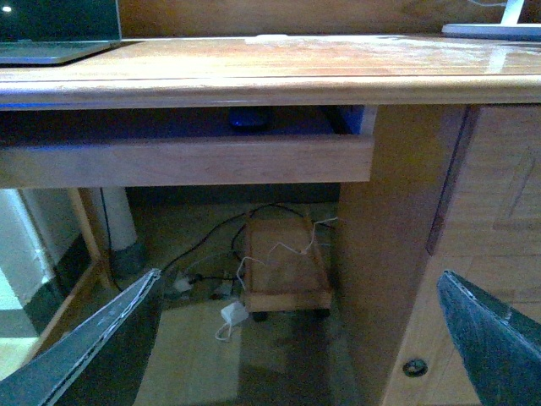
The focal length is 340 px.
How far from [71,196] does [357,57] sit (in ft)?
2.91

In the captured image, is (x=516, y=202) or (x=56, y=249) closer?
(x=516, y=202)

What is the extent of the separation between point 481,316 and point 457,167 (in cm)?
33.7

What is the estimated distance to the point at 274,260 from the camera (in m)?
1.08

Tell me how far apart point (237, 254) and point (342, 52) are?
3.079 feet

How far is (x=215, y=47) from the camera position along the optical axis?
20.98 inches

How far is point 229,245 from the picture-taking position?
1332 mm

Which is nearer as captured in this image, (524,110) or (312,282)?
(524,110)

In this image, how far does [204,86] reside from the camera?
0.31 m

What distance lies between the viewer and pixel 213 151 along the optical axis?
0.34 m

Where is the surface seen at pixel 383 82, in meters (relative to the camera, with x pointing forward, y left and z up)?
(0.308, -0.103, 0.114)

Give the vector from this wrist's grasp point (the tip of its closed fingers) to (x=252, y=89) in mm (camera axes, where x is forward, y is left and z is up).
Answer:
(210, 25, 131)

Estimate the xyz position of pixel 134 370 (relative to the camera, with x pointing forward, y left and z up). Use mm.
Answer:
(84, 34, -41)

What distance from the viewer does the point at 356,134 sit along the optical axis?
1.138ft

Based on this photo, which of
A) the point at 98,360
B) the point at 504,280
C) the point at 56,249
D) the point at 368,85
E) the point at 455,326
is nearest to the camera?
the point at 98,360

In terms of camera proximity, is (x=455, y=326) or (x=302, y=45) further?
(x=302, y=45)

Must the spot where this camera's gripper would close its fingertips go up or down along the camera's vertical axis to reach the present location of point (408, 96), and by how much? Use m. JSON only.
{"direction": "up", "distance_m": 0.125}

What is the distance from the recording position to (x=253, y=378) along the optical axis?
0.86 metres

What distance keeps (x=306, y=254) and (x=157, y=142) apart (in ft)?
2.71

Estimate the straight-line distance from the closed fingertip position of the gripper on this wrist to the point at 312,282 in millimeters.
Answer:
936

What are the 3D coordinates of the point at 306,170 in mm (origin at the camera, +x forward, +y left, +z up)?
(353, -37, 38)

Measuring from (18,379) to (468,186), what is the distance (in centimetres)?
42.0

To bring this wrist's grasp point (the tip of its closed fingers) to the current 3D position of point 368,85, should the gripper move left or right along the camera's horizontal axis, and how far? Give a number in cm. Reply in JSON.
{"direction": "right", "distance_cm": 8.2}

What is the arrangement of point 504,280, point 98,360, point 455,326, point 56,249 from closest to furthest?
point 98,360
point 455,326
point 504,280
point 56,249

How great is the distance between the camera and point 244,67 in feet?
1.21

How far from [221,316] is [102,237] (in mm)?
467

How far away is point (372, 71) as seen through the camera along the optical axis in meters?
0.33
